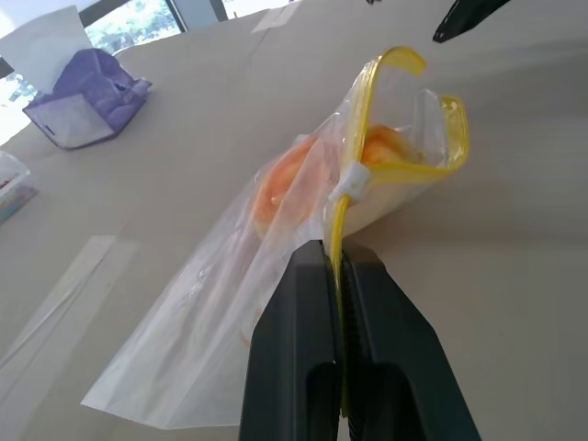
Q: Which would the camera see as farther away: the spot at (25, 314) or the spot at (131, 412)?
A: The spot at (25, 314).
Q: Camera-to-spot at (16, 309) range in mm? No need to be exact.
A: Approximately 261 millimetres.
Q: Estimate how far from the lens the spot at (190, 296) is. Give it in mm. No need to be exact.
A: Approximately 209 millimetres.
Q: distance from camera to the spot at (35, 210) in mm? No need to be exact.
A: Approximately 366 millimetres.
